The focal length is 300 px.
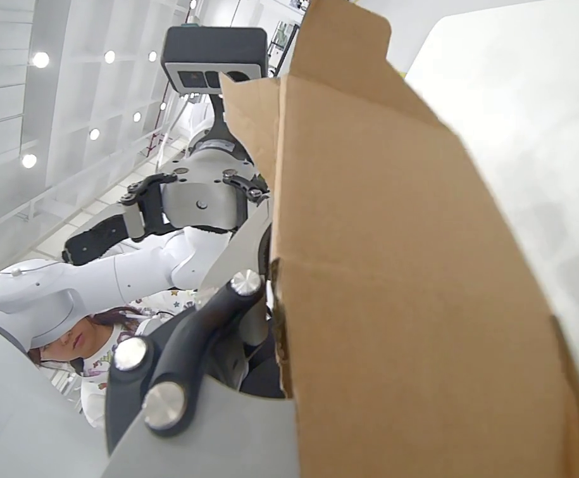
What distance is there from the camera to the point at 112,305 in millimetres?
548

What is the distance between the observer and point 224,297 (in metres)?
0.081

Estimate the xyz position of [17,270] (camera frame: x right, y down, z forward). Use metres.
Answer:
(-0.440, 0.052, 0.484)

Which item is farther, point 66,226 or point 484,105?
point 66,226

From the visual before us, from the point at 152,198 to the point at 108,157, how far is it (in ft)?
21.915

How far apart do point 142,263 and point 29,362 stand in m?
0.201

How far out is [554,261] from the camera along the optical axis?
0.210 m

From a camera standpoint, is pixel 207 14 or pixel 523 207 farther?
pixel 207 14

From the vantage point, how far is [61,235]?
16.540ft

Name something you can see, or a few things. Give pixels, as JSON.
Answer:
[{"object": "carton", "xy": [402, 289]}]

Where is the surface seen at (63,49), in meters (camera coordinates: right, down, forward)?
(-3.280, -2.701, 3.873)

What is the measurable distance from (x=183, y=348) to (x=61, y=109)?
230.71 inches

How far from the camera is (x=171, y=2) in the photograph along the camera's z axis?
528.5 centimetres

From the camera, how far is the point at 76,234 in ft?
0.583

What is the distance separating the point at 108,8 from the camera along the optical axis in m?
4.164

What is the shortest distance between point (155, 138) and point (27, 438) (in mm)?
7317

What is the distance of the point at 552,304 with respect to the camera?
0.671ft

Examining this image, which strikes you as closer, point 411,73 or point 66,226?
point 411,73
